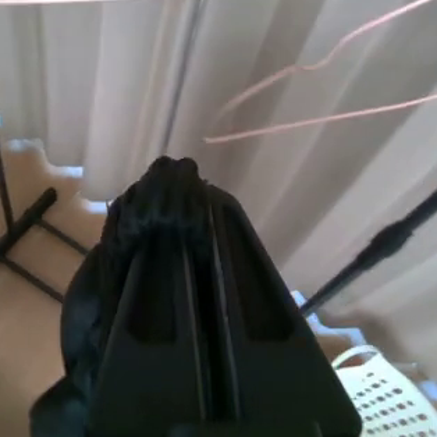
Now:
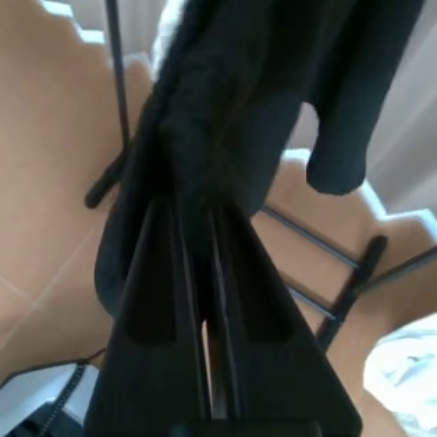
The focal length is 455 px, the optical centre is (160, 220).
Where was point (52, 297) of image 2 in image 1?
out of view
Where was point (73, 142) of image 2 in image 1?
out of view
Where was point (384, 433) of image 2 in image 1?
out of view
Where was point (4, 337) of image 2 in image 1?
out of view
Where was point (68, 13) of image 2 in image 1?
out of view
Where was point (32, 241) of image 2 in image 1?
out of view
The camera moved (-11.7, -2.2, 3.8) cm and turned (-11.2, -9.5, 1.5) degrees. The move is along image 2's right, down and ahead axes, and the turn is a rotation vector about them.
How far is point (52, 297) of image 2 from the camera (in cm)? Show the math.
In image 1: out of view, so can't triangulate
Estimated depth ≈ 124.9 cm
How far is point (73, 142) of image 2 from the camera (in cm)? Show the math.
In image 1: out of view, so can't triangulate
Estimated depth ≈ 142.4 cm
